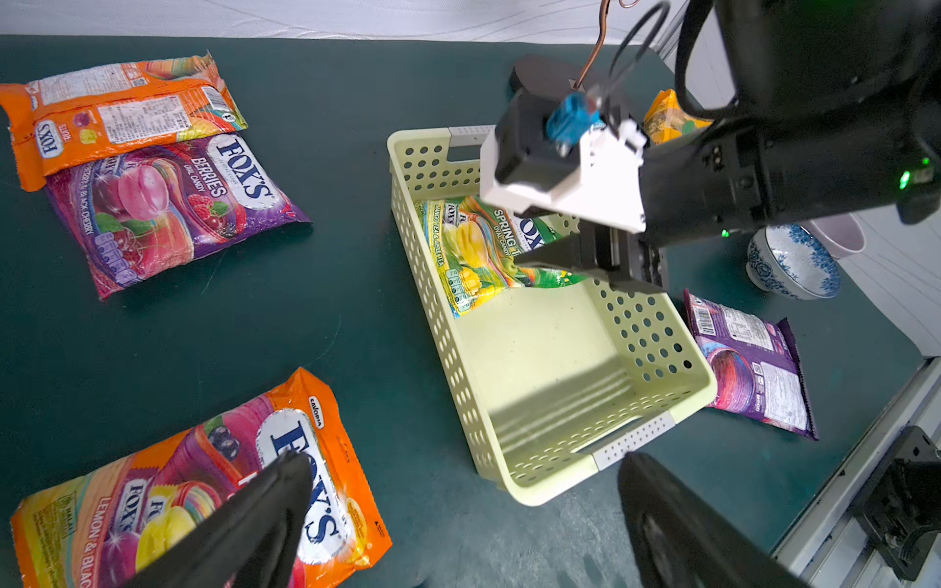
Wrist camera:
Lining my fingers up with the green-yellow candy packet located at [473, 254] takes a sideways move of 8 millimeters to the right.
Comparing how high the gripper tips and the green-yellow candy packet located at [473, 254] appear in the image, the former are lower.
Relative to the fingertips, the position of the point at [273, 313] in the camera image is higher.
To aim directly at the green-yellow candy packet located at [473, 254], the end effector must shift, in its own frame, down.
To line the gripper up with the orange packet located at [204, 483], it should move 162 millimeters to the left and 108 millimeters down.
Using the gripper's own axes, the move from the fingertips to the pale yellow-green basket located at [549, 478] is 53 millimeters to the right, 107 millimeters down and 71 millimeters forward.
